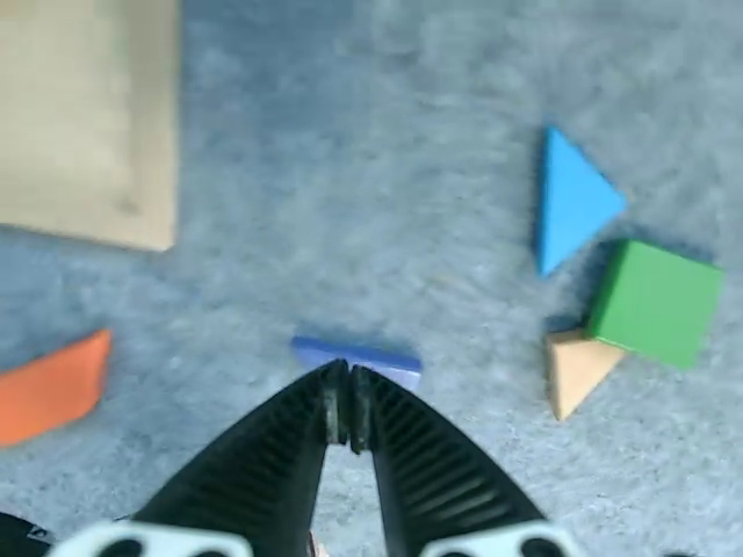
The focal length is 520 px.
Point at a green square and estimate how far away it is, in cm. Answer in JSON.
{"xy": [655, 301], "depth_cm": 16.9}
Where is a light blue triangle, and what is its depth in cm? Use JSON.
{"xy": [568, 197], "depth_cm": 16.0}
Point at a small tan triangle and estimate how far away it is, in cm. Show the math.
Pixel: (576, 366)
Opposite edges: (545, 341), (593, 387)
Apparent size = sqrt((593 - 545)^2 + (387 - 341)^2) = 66 px
Real size: about 2.4 cm
Distance = focal length * real size / apparent size = 520 * 2.4 / 66 = 18.9 cm
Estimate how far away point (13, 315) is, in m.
0.188
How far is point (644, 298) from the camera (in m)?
0.169
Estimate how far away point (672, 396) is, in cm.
19.9
